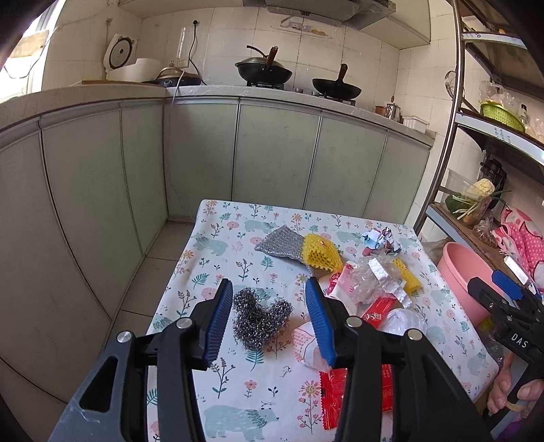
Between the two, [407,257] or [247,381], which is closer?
[247,381]

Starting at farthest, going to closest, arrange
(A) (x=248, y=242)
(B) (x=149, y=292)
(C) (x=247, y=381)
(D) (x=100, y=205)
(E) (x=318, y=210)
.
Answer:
(E) (x=318, y=210), (B) (x=149, y=292), (D) (x=100, y=205), (A) (x=248, y=242), (C) (x=247, y=381)

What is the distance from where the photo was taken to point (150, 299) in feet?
2.396

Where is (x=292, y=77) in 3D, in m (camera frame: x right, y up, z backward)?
(0.158, 1.121, -1.217)

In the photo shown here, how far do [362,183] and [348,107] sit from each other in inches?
17.32

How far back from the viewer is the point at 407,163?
40.87 inches

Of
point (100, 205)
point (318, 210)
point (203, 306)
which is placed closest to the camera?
point (203, 306)

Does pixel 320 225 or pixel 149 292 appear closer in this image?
pixel 320 225

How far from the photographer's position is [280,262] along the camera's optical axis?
1.082ft

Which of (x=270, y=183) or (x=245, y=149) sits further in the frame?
(x=270, y=183)

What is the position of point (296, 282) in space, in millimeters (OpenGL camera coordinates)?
(38, -74, -300)

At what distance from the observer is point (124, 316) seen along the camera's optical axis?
2.050 feet

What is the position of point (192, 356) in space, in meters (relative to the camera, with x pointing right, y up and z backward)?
(-0.028, -0.045, -0.063)

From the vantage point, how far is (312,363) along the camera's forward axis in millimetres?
161

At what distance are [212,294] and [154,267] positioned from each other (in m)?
0.777

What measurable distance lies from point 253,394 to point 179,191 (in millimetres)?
1099

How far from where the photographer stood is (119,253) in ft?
2.073

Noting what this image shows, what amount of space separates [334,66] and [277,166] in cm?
101.9

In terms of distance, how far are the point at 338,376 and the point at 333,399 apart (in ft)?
0.081

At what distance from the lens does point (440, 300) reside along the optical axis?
0.281 meters

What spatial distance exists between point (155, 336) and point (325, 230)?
0.395 metres

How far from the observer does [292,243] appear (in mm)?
360

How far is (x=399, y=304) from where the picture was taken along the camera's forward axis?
0.254 m
